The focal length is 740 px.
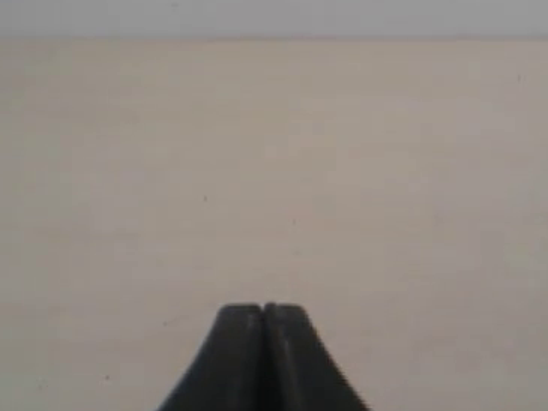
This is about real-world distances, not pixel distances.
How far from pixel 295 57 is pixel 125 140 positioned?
0.628 ft

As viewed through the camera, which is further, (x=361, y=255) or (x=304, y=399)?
(x=361, y=255)

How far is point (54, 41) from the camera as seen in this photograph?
65.0cm

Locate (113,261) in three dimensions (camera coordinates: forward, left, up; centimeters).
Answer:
(41.7, 9.0, -3.2)

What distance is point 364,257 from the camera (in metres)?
0.43

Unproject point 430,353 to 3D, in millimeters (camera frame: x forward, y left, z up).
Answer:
(371, -77, -72)

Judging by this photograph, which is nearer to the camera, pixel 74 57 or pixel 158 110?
pixel 158 110

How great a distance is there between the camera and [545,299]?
406 millimetres

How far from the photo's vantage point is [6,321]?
37.8 centimetres

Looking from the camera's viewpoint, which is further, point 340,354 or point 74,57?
point 74,57

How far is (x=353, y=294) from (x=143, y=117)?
231mm

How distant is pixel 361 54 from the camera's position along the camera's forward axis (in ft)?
2.13

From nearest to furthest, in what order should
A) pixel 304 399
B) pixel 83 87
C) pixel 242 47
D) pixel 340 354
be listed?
1. pixel 304 399
2. pixel 340 354
3. pixel 83 87
4. pixel 242 47

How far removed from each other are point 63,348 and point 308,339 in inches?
11.28

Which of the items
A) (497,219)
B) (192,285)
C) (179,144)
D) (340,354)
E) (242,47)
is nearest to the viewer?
(340,354)

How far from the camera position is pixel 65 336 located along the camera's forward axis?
37.1 centimetres

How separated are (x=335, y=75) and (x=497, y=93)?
0.13 m

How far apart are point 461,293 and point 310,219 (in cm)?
10.0

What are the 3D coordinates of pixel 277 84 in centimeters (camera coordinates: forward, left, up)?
(59.7, -0.2, 9.9)

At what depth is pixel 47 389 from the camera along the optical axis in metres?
0.35

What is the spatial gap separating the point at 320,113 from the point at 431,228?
0.15 metres

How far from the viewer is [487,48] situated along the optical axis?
2.197 feet

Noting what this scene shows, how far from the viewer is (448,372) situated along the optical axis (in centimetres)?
36.2
